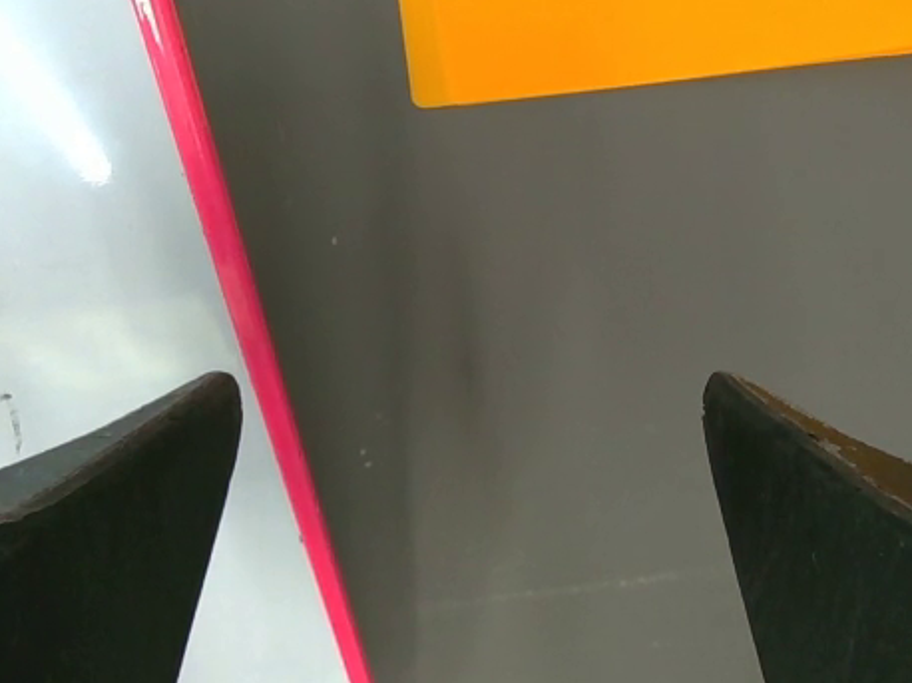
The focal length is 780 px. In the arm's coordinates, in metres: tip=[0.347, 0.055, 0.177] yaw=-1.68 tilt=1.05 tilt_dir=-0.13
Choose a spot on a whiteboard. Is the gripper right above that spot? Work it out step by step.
Whiteboard: pixel (12, 198)
Going straight down, the gripper lands at: (453, 404)
Offset right in the picture ≈ -0.084 m
Offset up in the picture ≈ 0.034 m
Picture right, in the arm's axes = (cos(yaw), sin(yaw)) = (cos(-1.68), sin(-1.68)) = (-0.109, -0.994)
Picture up, in the arm's axes = (-sin(yaw), cos(yaw)) = (0.994, -0.109)
Move = offset right · picture right + offset up · picture up = -0.084 · (-0.109, -0.994) + 0.034 · (0.994, -0.109) = (0.043, 0.080) m
Target = tip + move = (0.347, 0.055) + (0.043, 0.080) = (0.390, 0.135) m
Length of the move = √(0.043² + 0.080²) = 0.091 m
Lined up (within 0.02 m)? 0.091 ≥ 0.02, so no
